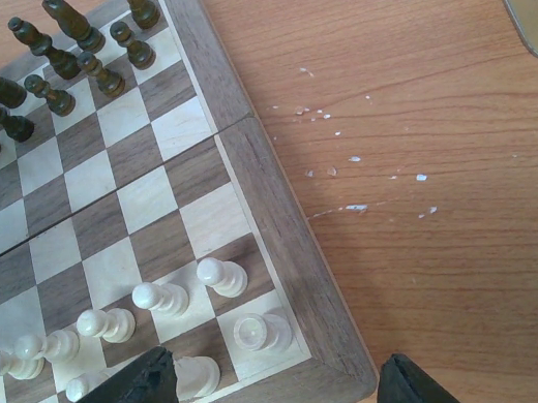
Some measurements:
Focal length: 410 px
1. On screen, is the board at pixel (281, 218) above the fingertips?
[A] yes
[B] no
A
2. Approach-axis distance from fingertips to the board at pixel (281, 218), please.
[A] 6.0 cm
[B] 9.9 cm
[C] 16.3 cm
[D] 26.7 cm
B
